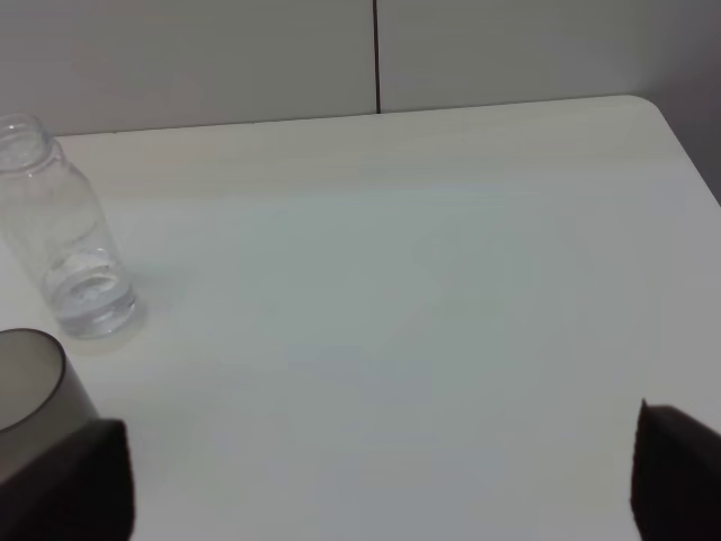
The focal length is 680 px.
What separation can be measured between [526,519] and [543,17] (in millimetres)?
465

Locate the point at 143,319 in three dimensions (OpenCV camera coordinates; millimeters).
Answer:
(-166, 36, 521)

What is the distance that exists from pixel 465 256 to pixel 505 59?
244mm

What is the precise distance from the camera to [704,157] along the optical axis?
2.605 ft

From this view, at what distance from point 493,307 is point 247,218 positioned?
22.7 centimetres

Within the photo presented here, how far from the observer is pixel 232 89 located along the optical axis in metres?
0.699

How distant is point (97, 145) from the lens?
2.215ft

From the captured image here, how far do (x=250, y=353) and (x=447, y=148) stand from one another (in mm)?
288

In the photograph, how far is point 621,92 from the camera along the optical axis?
721 millimetres

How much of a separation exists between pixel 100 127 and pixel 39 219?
31.0cm

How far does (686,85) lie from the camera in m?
0.718

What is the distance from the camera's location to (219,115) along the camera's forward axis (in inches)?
28.27

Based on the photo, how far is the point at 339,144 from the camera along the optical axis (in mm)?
668

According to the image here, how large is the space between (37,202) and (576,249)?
39.5 centimetres

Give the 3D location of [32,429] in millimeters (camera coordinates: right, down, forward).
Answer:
(-159, 76, 334)

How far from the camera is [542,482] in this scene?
16.45 inches

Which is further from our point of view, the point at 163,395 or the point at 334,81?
the point at 334,81

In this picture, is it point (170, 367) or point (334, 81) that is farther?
point (334, 81)

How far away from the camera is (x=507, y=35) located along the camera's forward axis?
2.184 ft

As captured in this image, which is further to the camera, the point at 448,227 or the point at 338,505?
the point at 448,227

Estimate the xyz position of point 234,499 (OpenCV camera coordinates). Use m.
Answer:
(-0.078, 0.138, 0.420)
